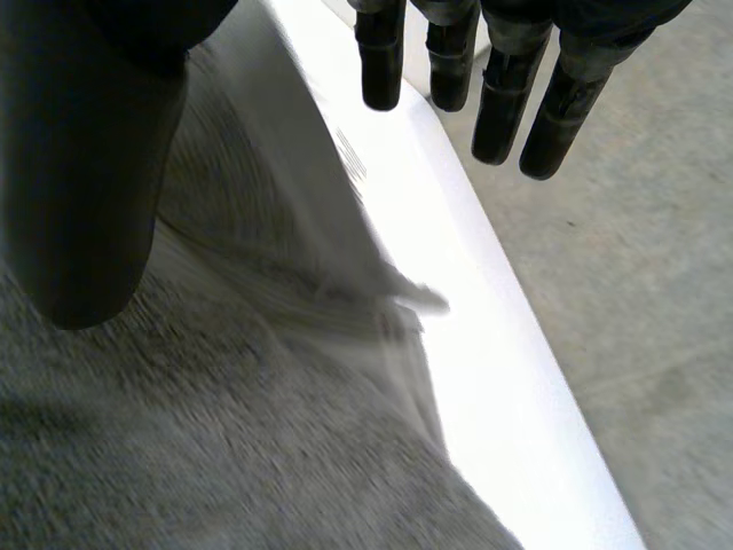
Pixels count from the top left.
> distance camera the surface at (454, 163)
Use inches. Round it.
Its depth is about 28 in.
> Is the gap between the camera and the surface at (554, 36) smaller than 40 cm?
No
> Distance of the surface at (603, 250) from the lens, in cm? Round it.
Estimated at 59 cm.
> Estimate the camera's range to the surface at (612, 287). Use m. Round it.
Maybe 0.58 m.
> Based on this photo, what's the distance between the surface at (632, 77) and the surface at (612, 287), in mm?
Roughly 296 mm.
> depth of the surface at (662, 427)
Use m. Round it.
I'd say 0.51 m.
